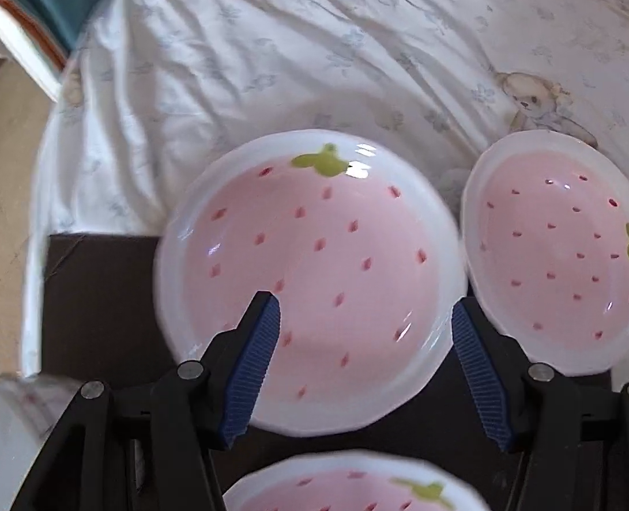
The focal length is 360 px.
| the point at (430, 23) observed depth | 29.5 centimeters |
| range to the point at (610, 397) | 6.0 centimeters |
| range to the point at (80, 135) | 28.7 centimeters |
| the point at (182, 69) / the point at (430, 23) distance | 25.9 centimeters |
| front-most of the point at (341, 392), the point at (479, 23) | The point at (341, 392) |
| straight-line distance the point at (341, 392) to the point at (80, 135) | 33.2 centimeters |
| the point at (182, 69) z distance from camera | 30.0 centimeters |
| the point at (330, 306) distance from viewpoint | 23.5 centimeters |
